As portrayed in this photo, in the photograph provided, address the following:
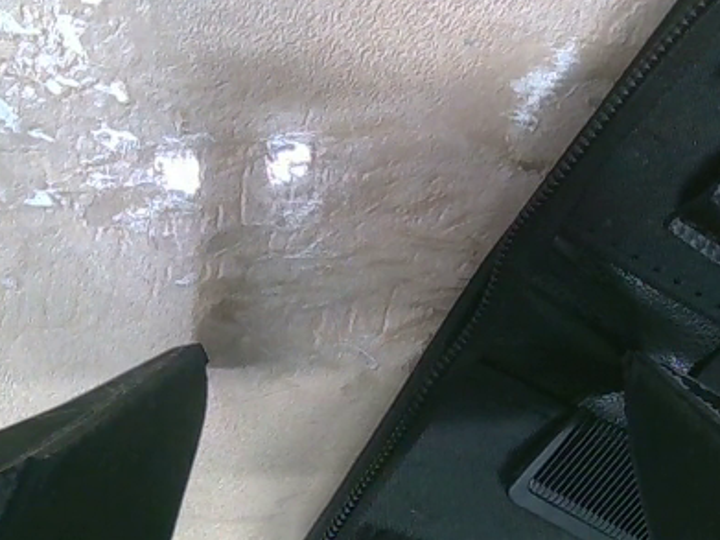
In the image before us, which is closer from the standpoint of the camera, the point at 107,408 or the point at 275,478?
the point at 107,408

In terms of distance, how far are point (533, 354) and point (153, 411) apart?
7.0cm

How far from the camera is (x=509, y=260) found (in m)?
0.13

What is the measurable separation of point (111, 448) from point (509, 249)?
7.3cm

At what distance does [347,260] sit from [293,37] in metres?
0.04

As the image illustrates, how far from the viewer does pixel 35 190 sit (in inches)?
5.63

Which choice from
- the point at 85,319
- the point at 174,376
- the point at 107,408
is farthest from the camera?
the point at 85,319

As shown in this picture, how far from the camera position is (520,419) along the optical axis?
146 mm

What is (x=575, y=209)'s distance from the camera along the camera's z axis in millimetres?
125

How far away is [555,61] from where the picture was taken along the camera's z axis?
12.0 cm

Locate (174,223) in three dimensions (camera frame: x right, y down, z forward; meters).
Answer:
(-0.035, -0.009, 0.144)

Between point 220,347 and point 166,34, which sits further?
point 220,347

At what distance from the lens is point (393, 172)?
13.4 centimetres

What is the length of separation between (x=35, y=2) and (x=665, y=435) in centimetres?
12.7

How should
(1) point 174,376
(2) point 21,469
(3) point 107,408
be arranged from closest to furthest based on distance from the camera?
(2) point 21,469 < (3) point 107,408 < (1) point 174,376

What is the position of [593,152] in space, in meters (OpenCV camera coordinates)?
(0.040, -0.020, 0.119)

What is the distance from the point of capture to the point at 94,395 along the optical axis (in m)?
0.12

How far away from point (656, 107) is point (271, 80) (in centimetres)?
6.6

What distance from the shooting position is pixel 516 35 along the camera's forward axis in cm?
11.9

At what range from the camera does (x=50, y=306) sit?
157mm

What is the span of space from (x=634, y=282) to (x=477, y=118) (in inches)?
1.70

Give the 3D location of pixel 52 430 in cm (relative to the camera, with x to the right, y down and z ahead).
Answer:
(-4.2, 2.2, 10.4)

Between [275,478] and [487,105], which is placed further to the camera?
[275,478]
